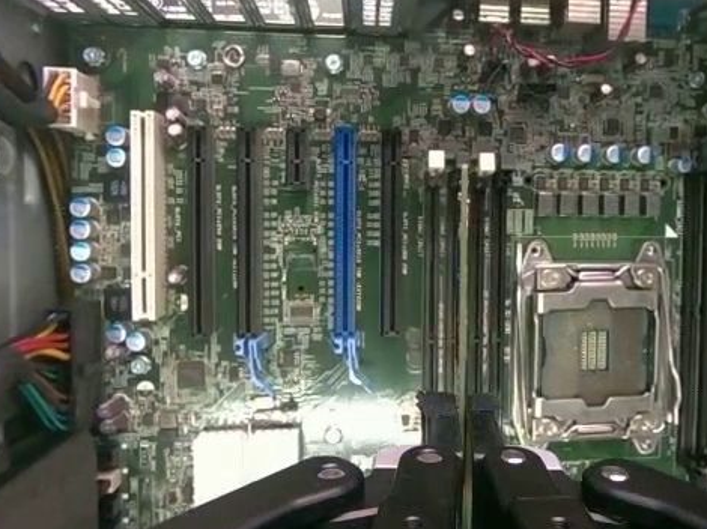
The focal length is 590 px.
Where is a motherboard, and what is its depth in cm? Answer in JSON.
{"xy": [328, 229], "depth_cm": 26.3}
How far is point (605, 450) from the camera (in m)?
0.283
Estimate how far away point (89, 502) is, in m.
0.225
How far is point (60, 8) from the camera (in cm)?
22.8
